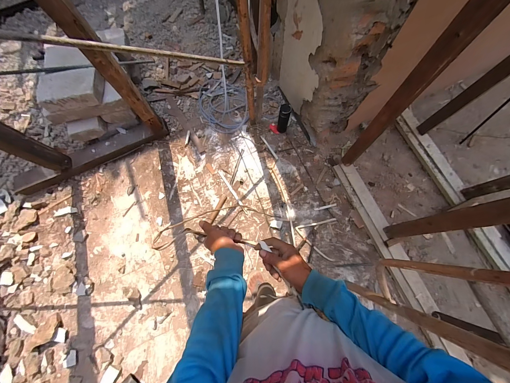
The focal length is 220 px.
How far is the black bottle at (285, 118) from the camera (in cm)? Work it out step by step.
Endpoints: (286, 103), (281, 133)
Physical size ≈ 19.7 cm
Size in pixels = √((286 − 281)² + (133 − 103)²) = 30 px
Depth = focal length × physical size ÷ size in pixels = 220 × 19.7 ÷ 30 = 144.5 cm
